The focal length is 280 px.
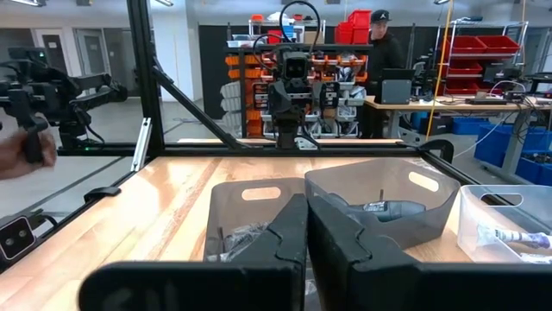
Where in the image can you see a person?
(380, 34)

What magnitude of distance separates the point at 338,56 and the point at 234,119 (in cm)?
134.1

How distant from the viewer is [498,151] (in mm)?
2794

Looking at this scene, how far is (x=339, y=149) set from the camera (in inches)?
30.55

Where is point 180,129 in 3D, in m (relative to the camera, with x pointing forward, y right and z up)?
(3.431, -1.174, 0.353)

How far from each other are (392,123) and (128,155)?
7.713ft

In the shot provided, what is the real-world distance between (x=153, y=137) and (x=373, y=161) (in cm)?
57.1

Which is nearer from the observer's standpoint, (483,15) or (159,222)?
(159,222)

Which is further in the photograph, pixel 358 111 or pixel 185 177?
pixel 358 111

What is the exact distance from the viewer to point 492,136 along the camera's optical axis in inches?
112.10

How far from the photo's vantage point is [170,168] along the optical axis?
0.685 m

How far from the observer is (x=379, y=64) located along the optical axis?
2.271 meters

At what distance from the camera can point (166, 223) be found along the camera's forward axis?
1.463ft

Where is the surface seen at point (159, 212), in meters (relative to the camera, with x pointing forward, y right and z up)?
(0.476, -0.200, -0.094)

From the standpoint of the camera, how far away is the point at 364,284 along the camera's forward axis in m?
0.050

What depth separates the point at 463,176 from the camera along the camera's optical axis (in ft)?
1.924

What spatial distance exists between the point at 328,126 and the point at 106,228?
86.18 inches
